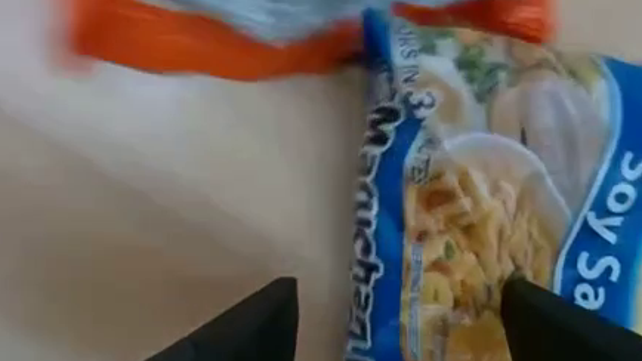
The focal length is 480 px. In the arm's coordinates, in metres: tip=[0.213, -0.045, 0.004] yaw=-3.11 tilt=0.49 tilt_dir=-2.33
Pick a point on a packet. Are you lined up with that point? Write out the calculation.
Packet: pixel (540, 160)
Going straight down, the gripper lands at: (395, 297)
Error right in the picture ≈ 0.024 m
Error up in the picture ≈ 0.030 m
Picture right, in the arm's axes = (cos(yaw), sin(yaw)) = (cos(-3.11), sin(-3.11)) = (-1.000, -0.032)
Picture up, in the arm's axes = (-sin(yaw), cos(yaw)) = (0.032, -1.000)
Move = error right × picture right + error up × picture up = 0.024 × (-1.000, -0.032) + 0.030 × (0.032, -1.000) = (-0.023, -0.031) m
New position = tip + move = (0.213, -0.045) + (-0.023, -0.031) = (0.190, -0.076) m
Distance to move = √((-0.023)² + (-0.031)²) = 0.039 m
Lined up (within 0.02 m)? 0.039 ≥ 0.02, so no
